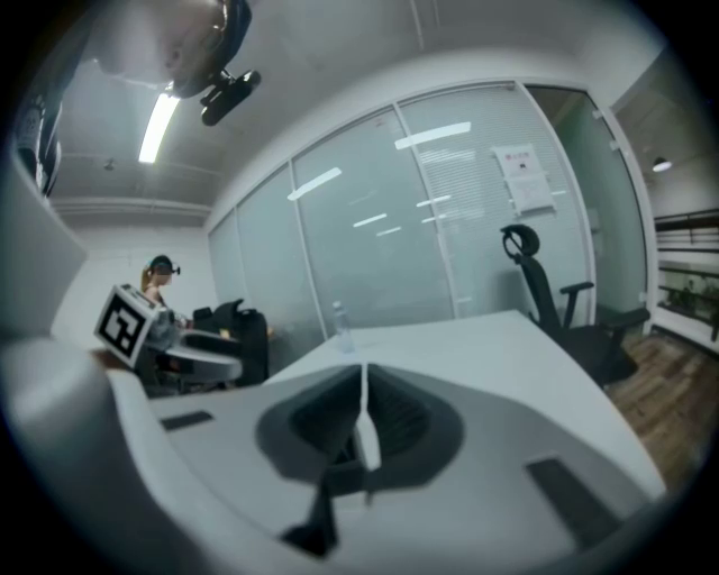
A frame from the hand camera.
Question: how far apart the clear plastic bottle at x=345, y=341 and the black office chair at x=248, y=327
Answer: About 52.4 centimeters.

